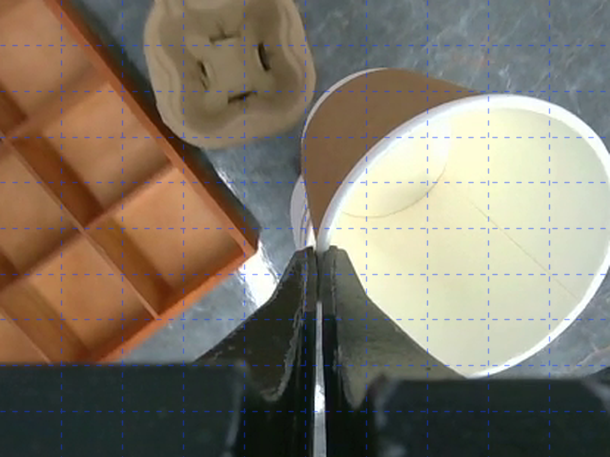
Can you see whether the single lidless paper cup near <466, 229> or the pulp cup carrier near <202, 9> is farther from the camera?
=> The pulp cup carrier.
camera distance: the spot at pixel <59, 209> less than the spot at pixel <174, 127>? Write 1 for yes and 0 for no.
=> 0
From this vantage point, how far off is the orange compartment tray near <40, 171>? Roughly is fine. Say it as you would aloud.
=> Forty-two centimetres.
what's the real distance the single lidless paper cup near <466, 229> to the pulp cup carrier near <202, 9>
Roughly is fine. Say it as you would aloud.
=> Twenty-five centimetres.
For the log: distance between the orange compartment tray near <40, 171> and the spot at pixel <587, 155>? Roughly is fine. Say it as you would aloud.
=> Thirty-eight centimetres.
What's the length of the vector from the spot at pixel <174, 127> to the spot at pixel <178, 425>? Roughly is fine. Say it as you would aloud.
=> Thirty-six centimetres.
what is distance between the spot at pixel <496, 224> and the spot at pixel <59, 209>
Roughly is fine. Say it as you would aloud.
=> Thirty-seven centimetres.
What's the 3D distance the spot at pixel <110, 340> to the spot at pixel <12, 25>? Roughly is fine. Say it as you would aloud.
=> Twenty-six centimetres.
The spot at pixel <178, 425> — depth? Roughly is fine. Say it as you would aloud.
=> Three centimetres.
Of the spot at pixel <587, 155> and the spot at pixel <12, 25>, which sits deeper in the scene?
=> The spot at pixel <12, 25>.
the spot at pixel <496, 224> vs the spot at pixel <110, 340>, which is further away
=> The spot at pixel <110, 340>.
